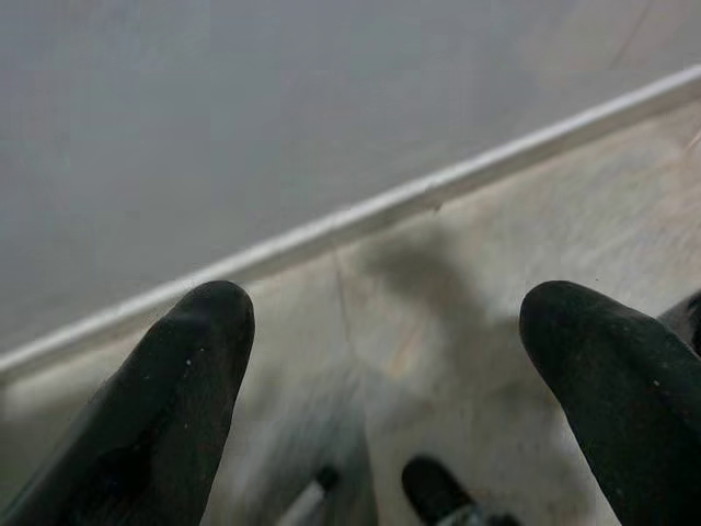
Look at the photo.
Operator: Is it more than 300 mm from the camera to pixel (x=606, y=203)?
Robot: Yes
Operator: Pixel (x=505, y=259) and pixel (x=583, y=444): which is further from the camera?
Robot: Pixel (x=505, y=259)
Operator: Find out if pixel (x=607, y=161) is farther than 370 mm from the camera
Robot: Yes
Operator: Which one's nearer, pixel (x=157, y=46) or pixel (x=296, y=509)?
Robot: Pixel (x=157, y=46)
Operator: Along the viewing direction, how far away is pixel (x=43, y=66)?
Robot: Around 245 mm
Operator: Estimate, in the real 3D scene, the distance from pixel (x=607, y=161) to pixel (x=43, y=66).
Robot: Around 713 mm
